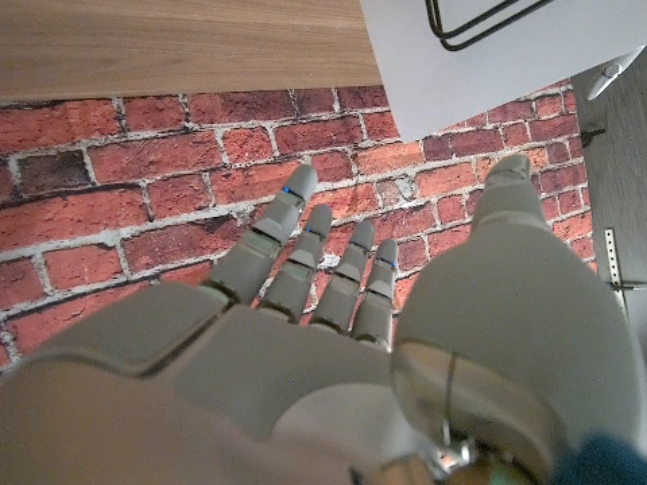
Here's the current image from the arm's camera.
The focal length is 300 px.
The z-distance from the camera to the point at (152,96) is 55.5 cm.
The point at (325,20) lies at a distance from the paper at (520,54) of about 34.9 cm.
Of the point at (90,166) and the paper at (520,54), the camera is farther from the point at (90,166).
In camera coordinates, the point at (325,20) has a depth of 45.3 cm.
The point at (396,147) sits 66.3 cm from the camera.
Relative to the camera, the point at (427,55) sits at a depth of 21.8 cm.
